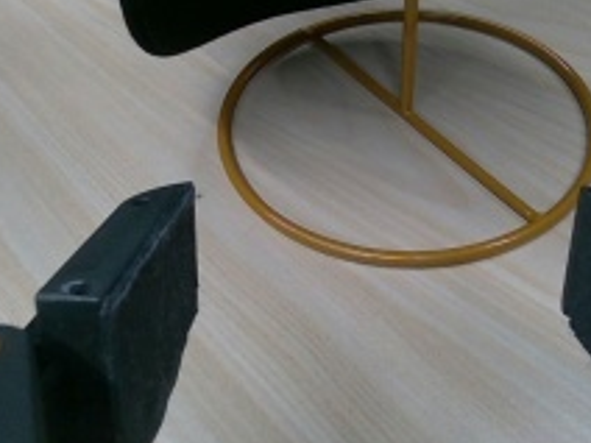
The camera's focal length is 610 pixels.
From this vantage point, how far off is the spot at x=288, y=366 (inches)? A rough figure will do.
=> I'd say 8 in.
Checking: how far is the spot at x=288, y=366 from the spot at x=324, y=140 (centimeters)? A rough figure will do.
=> It's about 10 cm.
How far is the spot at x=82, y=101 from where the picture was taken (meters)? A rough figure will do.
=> The camera is 0.29 m from the spot at x=82, y=101.
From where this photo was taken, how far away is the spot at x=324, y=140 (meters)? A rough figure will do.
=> About 0.26 m from the camera.
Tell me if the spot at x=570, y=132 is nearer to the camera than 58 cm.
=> Yes
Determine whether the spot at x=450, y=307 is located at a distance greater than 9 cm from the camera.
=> Yes
